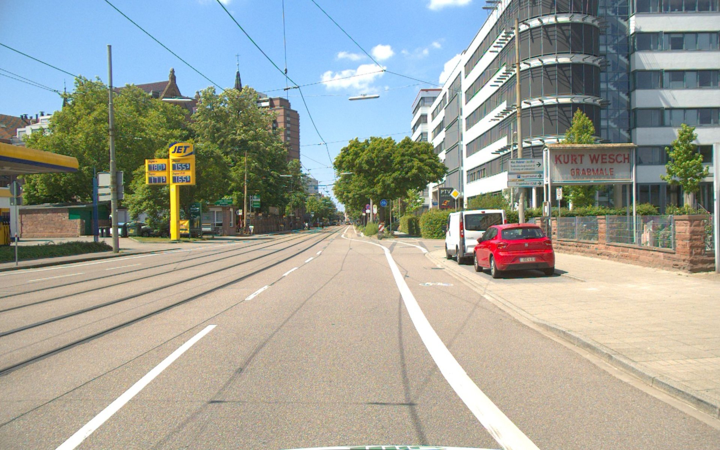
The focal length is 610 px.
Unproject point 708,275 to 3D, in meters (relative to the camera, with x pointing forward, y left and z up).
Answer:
(13.83, -7.82, -1.17)

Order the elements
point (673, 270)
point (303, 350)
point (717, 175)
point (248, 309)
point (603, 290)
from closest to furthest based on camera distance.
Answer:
point (303, 350), point (248, 309), point (603, 290), point (717, 175), point (673, 270)

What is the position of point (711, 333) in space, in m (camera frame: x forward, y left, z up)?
(7.54, -4.30, -1.34)

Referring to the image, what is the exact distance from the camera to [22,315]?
10713mm

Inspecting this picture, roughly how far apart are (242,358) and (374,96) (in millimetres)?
28086

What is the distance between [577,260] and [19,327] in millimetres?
16378

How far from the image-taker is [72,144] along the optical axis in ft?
222

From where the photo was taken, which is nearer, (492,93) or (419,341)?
(419,341)

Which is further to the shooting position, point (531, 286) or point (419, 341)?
point (531, 286)

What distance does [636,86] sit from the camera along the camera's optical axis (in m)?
52.0

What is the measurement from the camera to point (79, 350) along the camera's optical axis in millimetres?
7585

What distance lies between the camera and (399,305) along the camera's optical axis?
1151 centimetres

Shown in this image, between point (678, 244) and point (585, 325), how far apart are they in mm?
7846

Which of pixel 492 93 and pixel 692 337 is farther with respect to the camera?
pixel 492 93

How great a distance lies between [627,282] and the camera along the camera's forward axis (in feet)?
45.1

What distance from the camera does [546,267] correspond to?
17014mm

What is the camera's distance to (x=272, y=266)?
2176 centimetres

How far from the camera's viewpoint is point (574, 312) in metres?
10.2

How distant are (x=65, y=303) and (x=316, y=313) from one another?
5.43m

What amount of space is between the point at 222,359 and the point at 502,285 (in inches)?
364

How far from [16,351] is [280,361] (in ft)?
11.6

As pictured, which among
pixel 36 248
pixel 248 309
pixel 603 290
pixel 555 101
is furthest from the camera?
pixel 555 101

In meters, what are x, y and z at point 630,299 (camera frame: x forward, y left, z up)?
(10.99, -4.81, -1.35)
